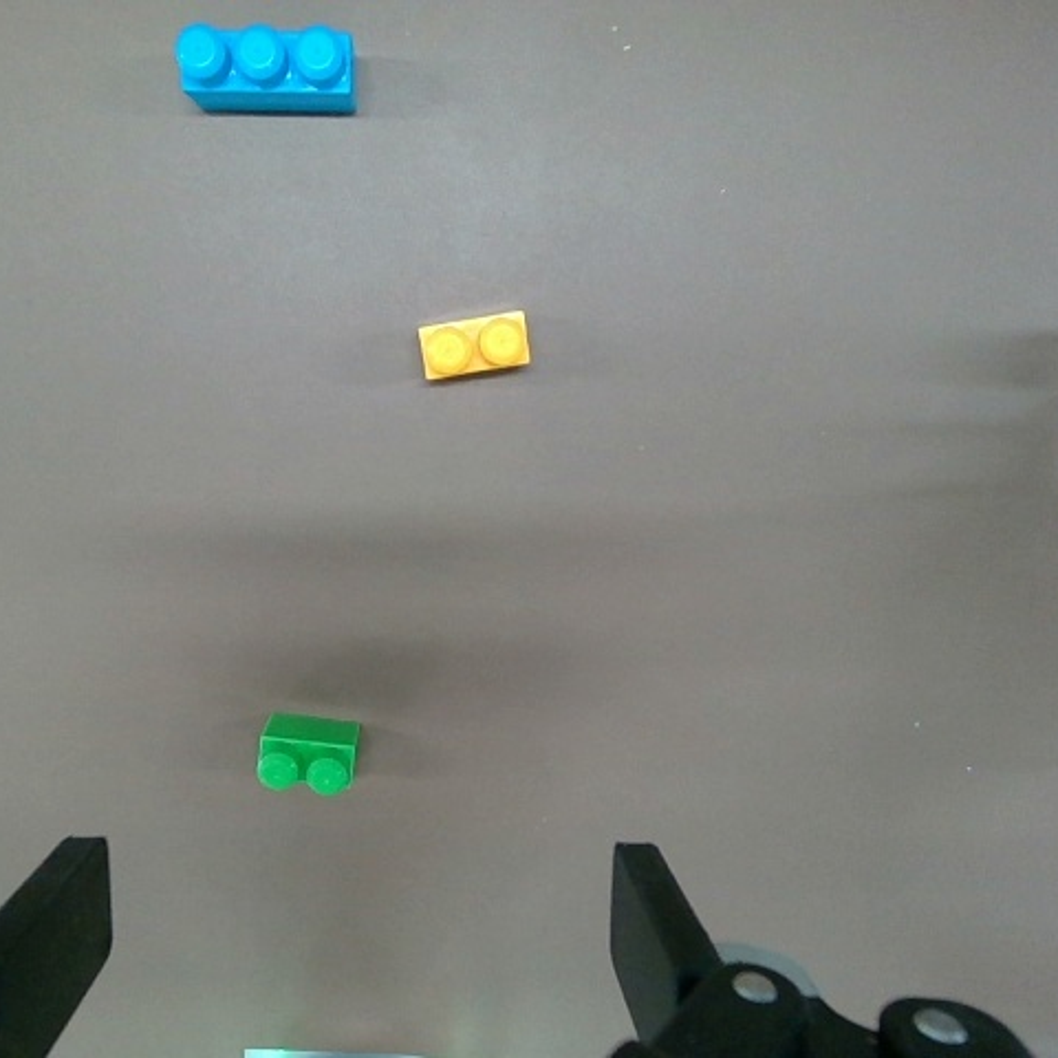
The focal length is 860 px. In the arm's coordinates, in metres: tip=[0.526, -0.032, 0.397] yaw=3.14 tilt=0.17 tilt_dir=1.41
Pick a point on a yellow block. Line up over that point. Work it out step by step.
Yellow block: pixel (488, 342)
Where the gripper would land: (418, 484)
Error right in the image ≈ 0.043 m
Error up in the image ≈ 0.087 m
Image right, in the arm's axes = (cos(yaw), sin(yaw)) = (cos(3.14), sin(3.14)) = (-1.000, 0.002)
Image up, in the arm's axes = (-sin(yaw), cos(yaw)) = (-0.002, -1.000)
Move = error right × image right + error up × image up = 0.043 × (-1.000, 0.002) + 0.087 × (-0.002, -1.000) = (-0.043, -0.087) m
New position = tip + move = (0.526, -0.032) + (-0.043, -0.087) = (0.483, -0.119) m
Length of the move = √((-0.043)² + (-0.087)²) = 0.097 m
Already lined up (within 0.02 m)? 0.097 ≥ 0.02, so no
